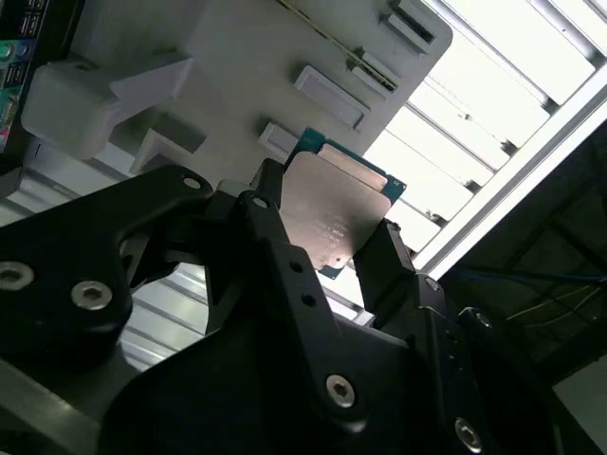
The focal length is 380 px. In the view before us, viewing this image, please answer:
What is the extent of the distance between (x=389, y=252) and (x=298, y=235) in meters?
0.036

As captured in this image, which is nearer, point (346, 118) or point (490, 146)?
point (346, 118)

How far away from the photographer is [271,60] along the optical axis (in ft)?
0.859

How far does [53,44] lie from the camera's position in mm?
251

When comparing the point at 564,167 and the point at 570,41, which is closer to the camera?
the point at 570,41

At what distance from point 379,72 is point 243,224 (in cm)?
18.9

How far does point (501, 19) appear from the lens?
0.255 metres

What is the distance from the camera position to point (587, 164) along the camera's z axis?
3.650 ft

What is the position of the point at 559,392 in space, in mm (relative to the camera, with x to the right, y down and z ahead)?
(814, 531, 1175)

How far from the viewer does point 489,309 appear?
4.556 ft

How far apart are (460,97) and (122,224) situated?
272 mm

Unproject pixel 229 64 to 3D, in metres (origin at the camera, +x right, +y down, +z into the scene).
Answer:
(-0.051, -0.114, 0.264)

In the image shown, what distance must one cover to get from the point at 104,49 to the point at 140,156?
0.080 meters

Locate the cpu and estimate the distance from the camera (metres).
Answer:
(334, 209), 0.143 metres

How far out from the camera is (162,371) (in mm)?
61

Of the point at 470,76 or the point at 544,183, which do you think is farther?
the point at 544,183

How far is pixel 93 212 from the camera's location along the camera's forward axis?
7.8cm

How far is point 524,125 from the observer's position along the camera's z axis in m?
0.289
